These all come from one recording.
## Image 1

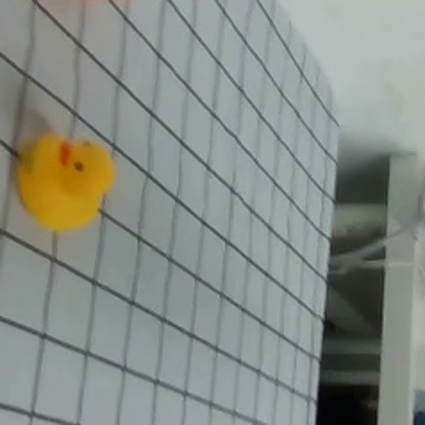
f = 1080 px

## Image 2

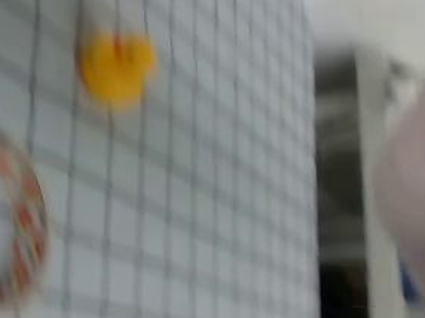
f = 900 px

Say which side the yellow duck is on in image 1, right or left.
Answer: left
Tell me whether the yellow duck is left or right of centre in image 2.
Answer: left
